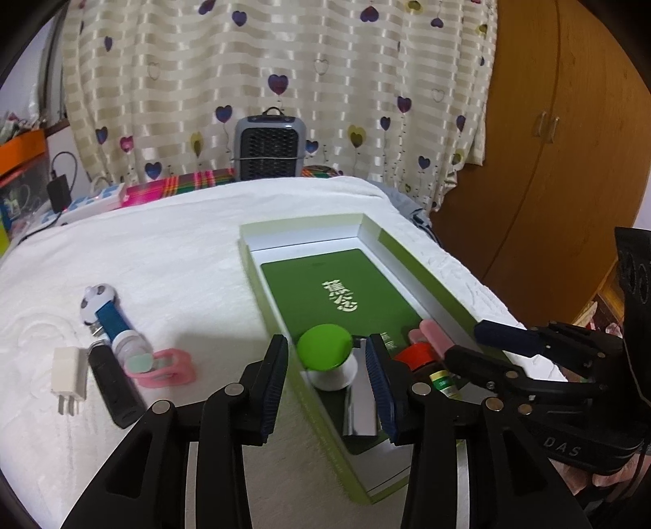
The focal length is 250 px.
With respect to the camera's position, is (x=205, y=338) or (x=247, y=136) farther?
(x=247, y=136)

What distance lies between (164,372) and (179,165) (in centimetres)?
60.7

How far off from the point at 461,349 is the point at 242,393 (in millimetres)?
126

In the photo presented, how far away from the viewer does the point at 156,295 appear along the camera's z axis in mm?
195

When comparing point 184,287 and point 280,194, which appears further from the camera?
point 280,194

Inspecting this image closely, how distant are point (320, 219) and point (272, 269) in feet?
0.261

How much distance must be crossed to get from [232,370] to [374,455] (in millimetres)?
111

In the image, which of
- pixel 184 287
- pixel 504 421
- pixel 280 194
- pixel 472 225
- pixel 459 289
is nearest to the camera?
pixel 504 421

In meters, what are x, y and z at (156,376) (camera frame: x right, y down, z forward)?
(-0.110, 0.066, 0.127)

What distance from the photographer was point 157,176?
49.5 centimetres

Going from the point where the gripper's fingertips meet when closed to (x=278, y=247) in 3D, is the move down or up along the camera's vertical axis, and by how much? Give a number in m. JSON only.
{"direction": "up", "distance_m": 0.065}

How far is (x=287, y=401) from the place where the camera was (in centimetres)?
14.9

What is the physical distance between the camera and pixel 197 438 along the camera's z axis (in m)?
0.063

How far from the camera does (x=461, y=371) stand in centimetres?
13.0

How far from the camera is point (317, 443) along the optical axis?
129 millimetres

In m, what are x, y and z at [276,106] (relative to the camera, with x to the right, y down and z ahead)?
(-0.134, -0.470, 0.571)

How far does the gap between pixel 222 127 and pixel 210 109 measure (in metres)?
0.060

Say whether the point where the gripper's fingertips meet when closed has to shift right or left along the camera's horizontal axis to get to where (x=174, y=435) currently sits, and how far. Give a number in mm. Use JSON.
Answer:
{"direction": "left", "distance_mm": 47}

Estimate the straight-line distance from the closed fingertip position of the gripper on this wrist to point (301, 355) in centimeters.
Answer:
2.1

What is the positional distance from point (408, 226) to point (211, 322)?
12.12 inches

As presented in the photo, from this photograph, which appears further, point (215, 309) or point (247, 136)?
point (247, 136)

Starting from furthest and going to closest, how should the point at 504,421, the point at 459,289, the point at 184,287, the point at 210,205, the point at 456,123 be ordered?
the point at 456,123 > the point at 210,205 > the point at 459,289 > the point at 184,287 > the point at 504,421

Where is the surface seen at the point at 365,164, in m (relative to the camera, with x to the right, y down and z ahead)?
(0.136, -0.369, 0.761)

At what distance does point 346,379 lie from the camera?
149 millimetres

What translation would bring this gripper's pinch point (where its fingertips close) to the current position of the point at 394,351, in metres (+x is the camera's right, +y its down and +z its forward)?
(0.055, 0.025, 0.058)

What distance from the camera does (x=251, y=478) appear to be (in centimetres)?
10.6

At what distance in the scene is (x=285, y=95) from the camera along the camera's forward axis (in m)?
0.560
